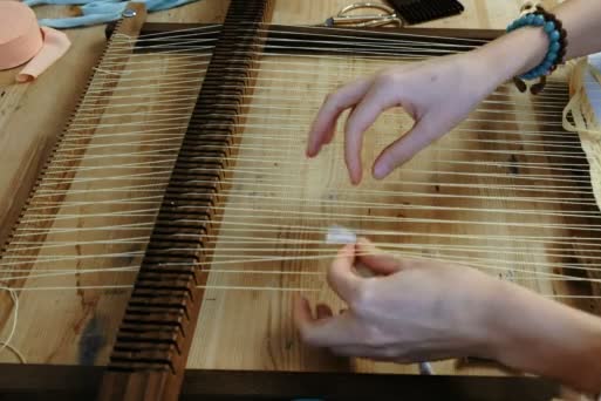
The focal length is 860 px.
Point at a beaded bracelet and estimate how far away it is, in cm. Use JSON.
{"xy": [552, 49], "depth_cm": 72.6}
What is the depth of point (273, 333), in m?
0.63
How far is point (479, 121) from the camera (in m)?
0.77
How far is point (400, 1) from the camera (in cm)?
88.8
